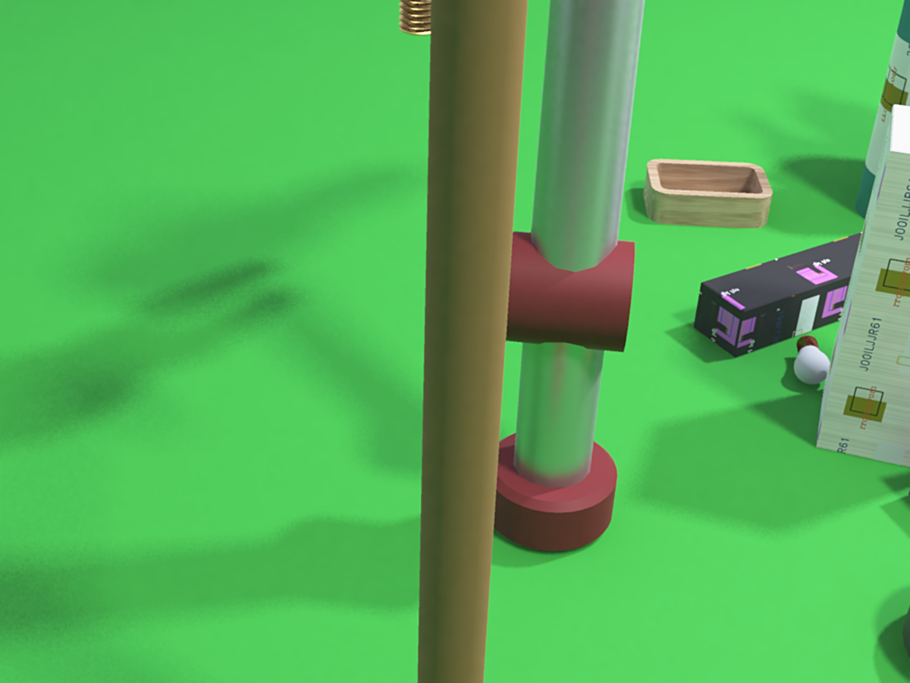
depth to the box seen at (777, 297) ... 805 mm
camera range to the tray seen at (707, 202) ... 959 mm
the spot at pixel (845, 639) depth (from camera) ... 602 mm
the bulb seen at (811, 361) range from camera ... 775 mm
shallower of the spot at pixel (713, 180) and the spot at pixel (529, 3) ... the spot at pixel (713, 180)
